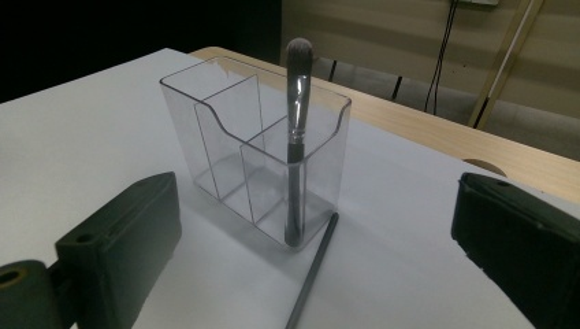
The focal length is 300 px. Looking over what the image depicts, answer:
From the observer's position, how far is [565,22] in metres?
0.958

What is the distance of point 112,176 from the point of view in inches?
11.20

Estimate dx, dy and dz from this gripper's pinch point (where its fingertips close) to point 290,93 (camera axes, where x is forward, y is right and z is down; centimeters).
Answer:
(8.8, -0.8, -5.6)

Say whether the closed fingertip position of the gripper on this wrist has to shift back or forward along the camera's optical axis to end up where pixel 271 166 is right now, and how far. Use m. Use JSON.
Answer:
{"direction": "forward", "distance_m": 0.058}

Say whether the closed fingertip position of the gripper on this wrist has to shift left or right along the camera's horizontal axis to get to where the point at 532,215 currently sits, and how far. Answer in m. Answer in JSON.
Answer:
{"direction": "right", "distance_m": 0.042}

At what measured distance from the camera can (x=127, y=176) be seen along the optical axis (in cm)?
28.4

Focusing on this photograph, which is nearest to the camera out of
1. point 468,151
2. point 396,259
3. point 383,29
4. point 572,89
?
point 396,259

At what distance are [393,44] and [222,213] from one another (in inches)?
52.38

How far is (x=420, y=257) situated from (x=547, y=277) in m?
0.160

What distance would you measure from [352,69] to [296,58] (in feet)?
6.418

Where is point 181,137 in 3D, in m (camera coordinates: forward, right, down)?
(0.238, -0.086, -0.021)

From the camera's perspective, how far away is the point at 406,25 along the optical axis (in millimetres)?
1246

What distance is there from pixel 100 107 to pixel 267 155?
0.329m

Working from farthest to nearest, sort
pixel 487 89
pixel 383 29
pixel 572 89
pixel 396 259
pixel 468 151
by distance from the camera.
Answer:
1. pixel 383 29
2. pixel 487 89
3. pixel 572 89
4. pixel 468 151
5. pixel 396 259

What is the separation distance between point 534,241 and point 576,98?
1.391 metres

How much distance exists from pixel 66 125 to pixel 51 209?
0.485 feet

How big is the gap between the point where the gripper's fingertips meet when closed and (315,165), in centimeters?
6.2

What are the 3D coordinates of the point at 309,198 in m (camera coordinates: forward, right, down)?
(0.189, 0.013, 0.021)

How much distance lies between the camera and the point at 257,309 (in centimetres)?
18.5

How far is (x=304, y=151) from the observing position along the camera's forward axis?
0.204 m

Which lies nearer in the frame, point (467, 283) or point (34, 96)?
point (467, 283)

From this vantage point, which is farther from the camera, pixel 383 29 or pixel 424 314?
pixel 383 29

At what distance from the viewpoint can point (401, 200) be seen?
0.249 m

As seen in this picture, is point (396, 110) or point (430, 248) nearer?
point (430, 248)

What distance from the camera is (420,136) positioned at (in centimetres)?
35.6

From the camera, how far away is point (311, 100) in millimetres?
203

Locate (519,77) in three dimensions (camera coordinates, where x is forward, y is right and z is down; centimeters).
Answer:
(111.0, 87.0, -32.7)
